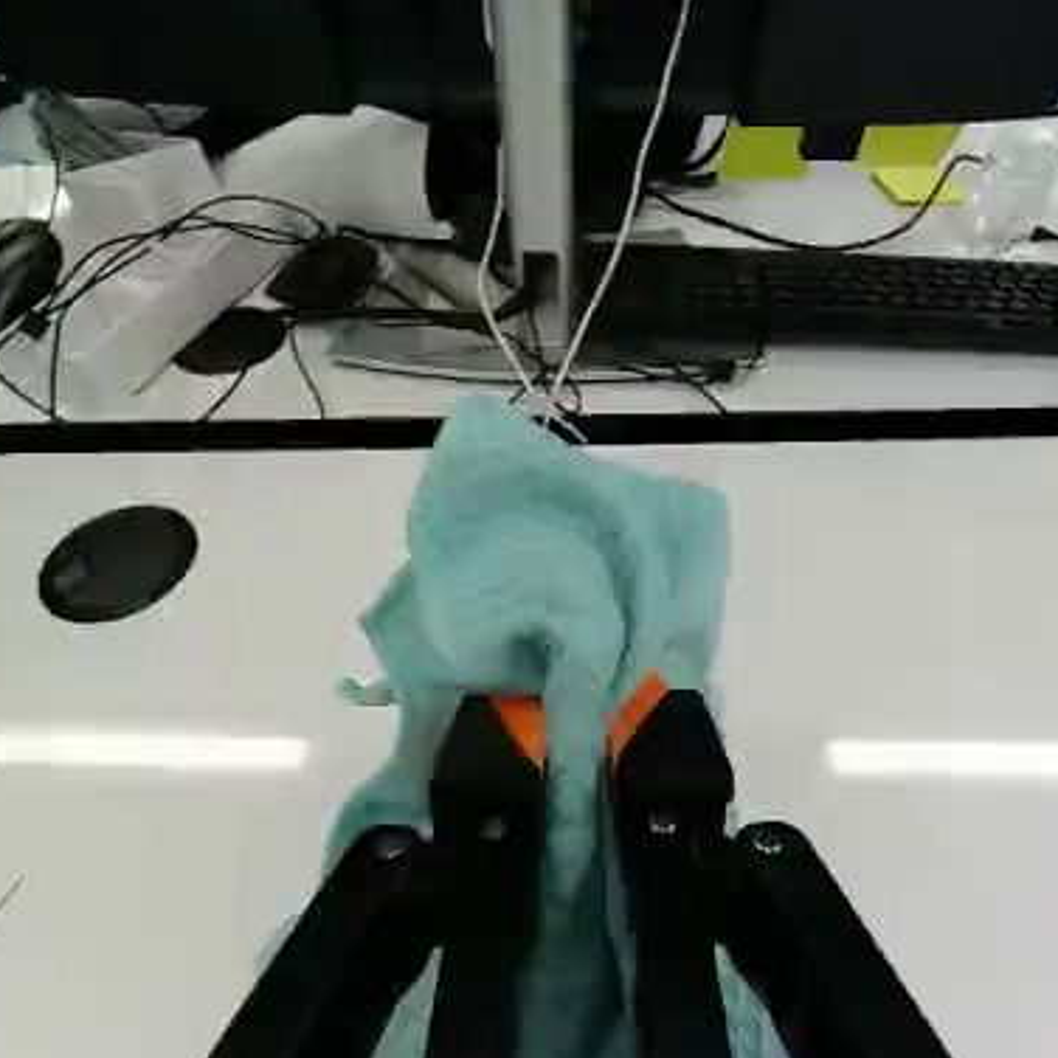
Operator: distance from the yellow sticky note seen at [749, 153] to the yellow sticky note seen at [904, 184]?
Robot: 0.273 m
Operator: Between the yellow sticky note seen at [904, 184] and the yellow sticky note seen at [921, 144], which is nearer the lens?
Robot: the yellow sticky note seen at [921, 144]
